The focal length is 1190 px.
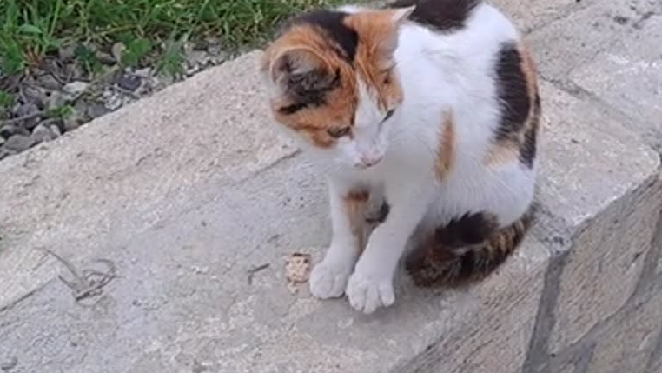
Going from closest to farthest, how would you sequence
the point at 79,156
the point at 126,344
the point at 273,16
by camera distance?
the point at 126,344
the point at 79,156
the point at 273,16

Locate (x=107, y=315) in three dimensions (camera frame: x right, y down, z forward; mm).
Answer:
(-270, 155, 1458)

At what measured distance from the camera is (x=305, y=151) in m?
1.34

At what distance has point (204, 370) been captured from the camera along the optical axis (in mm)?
1397

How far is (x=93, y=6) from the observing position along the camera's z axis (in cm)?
200

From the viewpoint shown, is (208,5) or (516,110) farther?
(208,5)

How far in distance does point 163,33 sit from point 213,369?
803 millimetres

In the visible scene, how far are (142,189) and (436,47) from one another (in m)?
0.49

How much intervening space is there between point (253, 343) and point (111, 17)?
0.79 m

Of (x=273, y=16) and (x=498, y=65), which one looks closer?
(x=498, y=65)

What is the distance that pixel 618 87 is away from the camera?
73.7 inches

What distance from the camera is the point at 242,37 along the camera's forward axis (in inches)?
79.3

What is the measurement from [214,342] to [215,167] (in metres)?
0.34

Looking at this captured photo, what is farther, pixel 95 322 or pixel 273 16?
pixel 273 16

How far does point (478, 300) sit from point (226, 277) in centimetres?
32

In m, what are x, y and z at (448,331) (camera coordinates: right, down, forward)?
(0.15, 0.18, 1.48)

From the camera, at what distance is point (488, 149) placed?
4.65 feet

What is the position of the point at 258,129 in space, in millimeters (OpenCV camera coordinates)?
(-107, -85, 1762)

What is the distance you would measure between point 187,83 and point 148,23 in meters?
0.21

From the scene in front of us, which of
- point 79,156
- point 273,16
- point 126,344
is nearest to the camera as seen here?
point 126,344

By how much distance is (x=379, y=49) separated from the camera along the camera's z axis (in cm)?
124

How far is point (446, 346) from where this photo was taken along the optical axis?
4.88 ft

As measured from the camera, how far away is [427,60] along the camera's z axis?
136 centimetres
